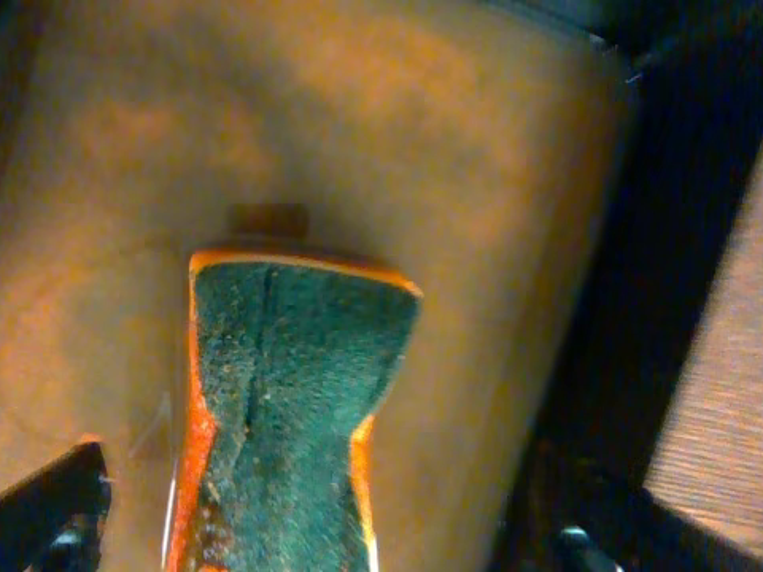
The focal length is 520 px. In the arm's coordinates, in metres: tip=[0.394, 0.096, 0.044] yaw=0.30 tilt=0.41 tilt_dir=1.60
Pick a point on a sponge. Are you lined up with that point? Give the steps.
Sponge: pixel (299, 320)
Where the gripper would land: (307, 425)
Error right in the picture ≈ -0.002 m
Error up in the picture ≈ 0.025 m
Picture right, in the arm's axes = (cos(yaw), sin(yaw)) = (cos(0.30), sin(0.30)) = (0.955, 0.296)
Picture up, in the arm's axes = (-sin(yaw), cos(yaw)) = (-0.296, 0.955)
Move = error right × picture right + error up × picture up = -0.002 × (0.955, 0.296) + 0.025 × (-0.296, 0.955) = (-0.009, 0.023) m
Goal = tip + move = (0.394, 0.096) + (-0.009, 0.023) = (0.385, 0.119) m
Length of the move = √((-0.009)² + 0.023²) = 0.025 m
Lined up (within 0.02 m)? 0.025 ≥ 0.02, so no
